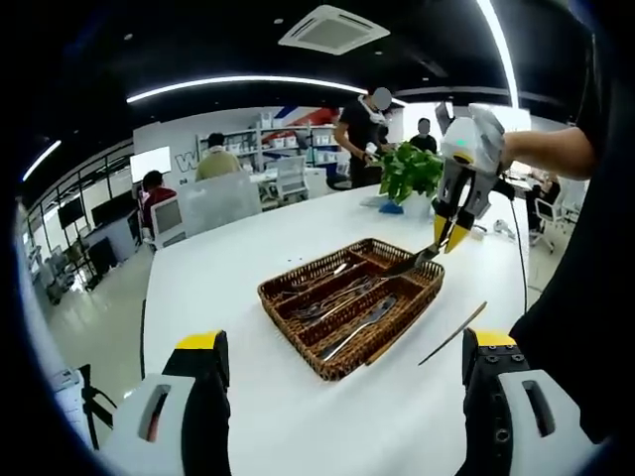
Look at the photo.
[INFO] viewer distance to the thin wooden stick @ (453, 333) (inches): 13
[INFO] measured depth of the table @ (219, 268) (inches): 23
[INFO] distance the table @ (219, 268) to the surface at (220, 313) (inches): 9
[INFO] the potted plant @ (409, 170) z-depth (inches): 30
[INFO] the surface at (281, 82) depth estimate (inches): 139
[INFO] the potted plant @ (409, 170) → the thin wooden stick @ (453, 333) length (inches): 25
